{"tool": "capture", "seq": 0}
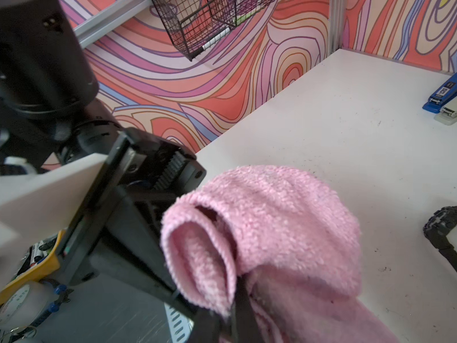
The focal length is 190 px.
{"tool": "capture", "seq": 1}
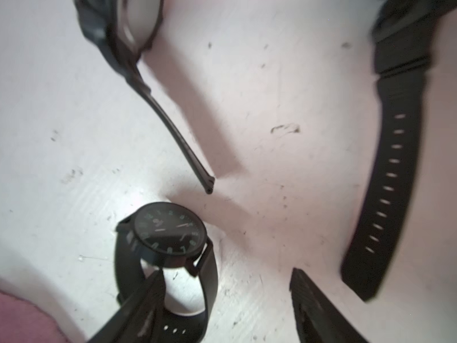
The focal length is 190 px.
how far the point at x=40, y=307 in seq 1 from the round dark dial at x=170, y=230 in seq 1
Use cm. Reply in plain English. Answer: Straight-line distance, the point at x=40, y=307 in seq 1 to the round dark dial at x=170, y=230 in seq 1: 13.7 cm.
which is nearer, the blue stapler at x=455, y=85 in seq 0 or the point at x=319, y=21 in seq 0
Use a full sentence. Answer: Looking at the blue stapler at x=455, y=85 in seq 0 and the point at x=319, y=21 in seq 0, the camera sits closer to the blue stapler at x=455, y=85 in seq 0.
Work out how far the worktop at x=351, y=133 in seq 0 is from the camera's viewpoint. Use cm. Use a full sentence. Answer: From the lens, the worktop at x=351, y=133 in seq 0 is about 48.1 cm away.
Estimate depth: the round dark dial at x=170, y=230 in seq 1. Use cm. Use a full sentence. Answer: The estimated depth of the round dark dial at x=170, y=230 in seq 1 from the camera is 9.9 cm.
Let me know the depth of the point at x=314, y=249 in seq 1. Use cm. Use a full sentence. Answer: By my estimate, the point at x=314, y=249 in seq 1 is 12.0 cm from the camera.
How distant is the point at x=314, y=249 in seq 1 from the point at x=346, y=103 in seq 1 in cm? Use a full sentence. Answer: The direct distance between the point at x=346, y=103 in seq 1 and the point at x=314, y=249 in seq 1 works out to 8.4 cm.
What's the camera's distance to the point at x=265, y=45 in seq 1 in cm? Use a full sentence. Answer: The distance between the lens and the point at x=265, y=45 in seq 1 is 11.4 cm.
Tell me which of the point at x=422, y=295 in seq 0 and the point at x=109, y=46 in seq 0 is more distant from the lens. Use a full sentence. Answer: Between the point at x=422, y=295 in seq 0 and the point at x=109, y=46 in seq 0, the object deeper in the scene is the point at x=109, y=46 in seq 0.
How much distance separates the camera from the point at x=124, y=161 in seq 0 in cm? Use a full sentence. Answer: From where the picture was taken, the point at x=124, y=161 in seq 0 is about 11.8 cm away.
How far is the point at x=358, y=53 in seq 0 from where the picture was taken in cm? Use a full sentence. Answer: The point at x=358, y=53 in seq 0 sits 64.1 cm from the camera.
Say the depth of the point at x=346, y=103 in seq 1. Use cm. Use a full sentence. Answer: The point at x=346, y=103 in seq 1 is at a depth of 11.2 cm.
